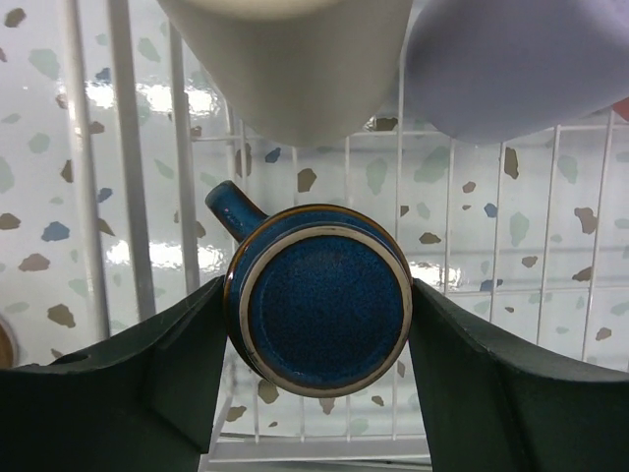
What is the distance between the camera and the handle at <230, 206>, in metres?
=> 0.146 m
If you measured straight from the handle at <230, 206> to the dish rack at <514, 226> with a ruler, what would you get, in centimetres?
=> 18.5 cm
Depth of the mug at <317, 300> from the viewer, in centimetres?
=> 11.2 cm
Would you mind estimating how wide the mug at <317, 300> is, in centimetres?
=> 5.7 cm
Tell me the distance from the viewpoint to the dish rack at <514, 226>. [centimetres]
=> 24.4 cm
